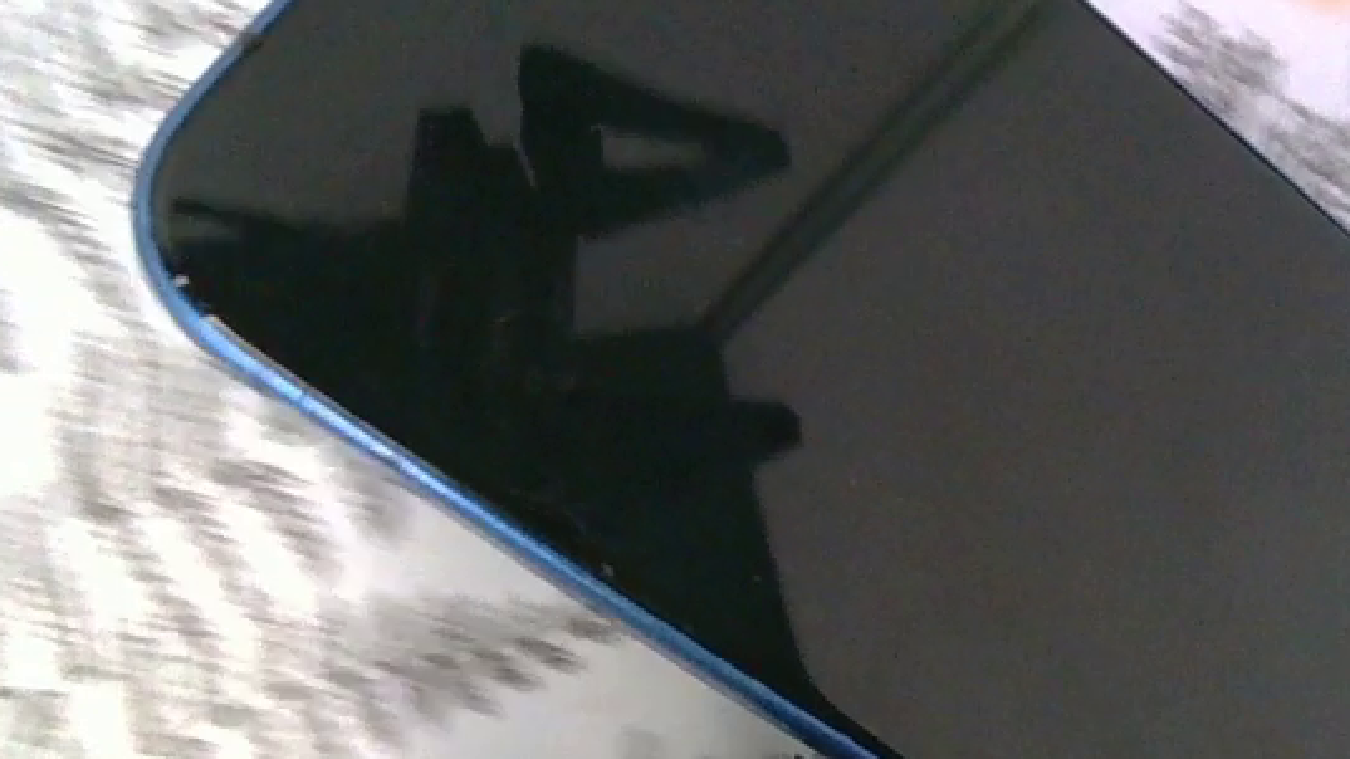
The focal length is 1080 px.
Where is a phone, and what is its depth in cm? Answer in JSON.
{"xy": [682, 194], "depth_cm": 8.8}
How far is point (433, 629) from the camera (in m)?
0.090
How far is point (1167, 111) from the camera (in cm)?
10.1
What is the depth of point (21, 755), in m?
0.082
